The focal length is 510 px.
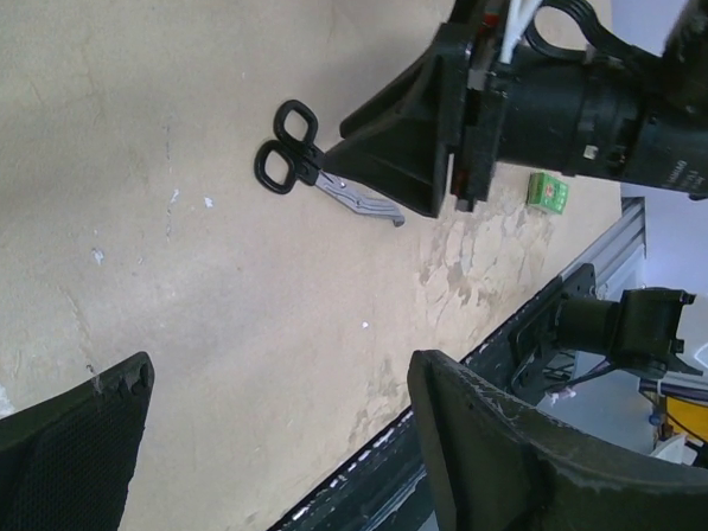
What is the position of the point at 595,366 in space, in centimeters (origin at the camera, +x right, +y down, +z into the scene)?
(30.7, 13.0, 66.8)

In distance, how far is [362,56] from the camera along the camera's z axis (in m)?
0.376

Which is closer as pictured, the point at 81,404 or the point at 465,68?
the point at 81,404

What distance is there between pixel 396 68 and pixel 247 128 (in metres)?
0.150

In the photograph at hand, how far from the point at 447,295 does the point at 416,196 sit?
201 millimetres

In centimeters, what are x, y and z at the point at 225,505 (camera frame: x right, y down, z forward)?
(-8.5, 15.9, 32.7)

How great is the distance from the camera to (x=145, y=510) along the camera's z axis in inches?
11.29

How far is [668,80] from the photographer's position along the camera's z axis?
0.205m

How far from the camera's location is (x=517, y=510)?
0.288 feet

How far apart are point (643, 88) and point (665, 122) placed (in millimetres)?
18

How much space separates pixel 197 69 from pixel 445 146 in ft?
0.485

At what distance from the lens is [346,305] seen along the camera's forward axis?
1.277 feet

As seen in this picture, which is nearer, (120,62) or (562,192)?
(120,62)

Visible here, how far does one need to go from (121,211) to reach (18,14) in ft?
0.328

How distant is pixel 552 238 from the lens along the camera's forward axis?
2.025 feet

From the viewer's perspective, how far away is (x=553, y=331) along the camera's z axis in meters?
0.602

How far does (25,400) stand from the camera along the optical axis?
0.238 metres

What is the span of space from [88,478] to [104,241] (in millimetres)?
184

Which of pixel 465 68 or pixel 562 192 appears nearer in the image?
pixel 465 68

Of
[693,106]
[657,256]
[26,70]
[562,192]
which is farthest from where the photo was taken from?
[657,256]

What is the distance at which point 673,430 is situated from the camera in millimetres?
942

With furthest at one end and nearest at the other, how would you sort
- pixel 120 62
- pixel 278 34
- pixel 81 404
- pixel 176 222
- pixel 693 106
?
pixel 278 34 > pixel 176 222 > pixel 120 62 > pixel 693 106 > pixel 81 404

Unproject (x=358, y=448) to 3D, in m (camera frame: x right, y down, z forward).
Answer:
(0.003, 0.149, 0.413)
